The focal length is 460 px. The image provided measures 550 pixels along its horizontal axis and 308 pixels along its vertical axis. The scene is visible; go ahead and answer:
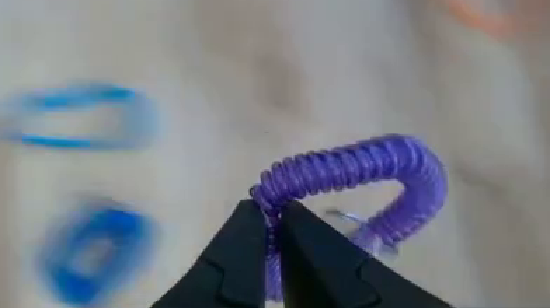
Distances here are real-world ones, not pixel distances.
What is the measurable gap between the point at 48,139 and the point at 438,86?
7.92 inches

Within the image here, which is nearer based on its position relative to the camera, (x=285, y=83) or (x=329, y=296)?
(x=329, y=296)

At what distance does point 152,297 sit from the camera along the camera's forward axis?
0.22 m

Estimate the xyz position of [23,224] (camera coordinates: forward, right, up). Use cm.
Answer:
(22.9, -13.3, -3.7)

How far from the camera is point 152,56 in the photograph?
23.8cm

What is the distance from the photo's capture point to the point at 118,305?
0.719 feet

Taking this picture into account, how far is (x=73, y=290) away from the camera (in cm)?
22.2

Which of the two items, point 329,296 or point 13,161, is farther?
point 13,161

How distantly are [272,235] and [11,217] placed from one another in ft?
0.65

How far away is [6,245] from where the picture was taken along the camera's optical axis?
22.8 centimetres

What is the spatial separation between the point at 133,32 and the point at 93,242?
0.11 meters

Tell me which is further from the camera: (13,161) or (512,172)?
(13,161)

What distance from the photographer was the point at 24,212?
230 mm

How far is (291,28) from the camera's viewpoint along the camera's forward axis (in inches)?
9.20

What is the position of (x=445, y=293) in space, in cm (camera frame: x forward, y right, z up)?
(20.9, 7.4, -6.1)

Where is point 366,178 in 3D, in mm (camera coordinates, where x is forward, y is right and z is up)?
(104, 20, -5)

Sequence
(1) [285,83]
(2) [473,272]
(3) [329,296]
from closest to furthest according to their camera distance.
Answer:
(3) [329,296] < (2) [473,272] < (1) [285,83]

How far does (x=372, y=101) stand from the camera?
0.736ft

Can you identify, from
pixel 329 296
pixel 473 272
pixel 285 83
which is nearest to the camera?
pixel 329 296

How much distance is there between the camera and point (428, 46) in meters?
0.23

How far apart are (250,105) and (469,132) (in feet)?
0.34

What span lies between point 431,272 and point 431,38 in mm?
110

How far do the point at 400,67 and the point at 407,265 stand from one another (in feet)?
0.30
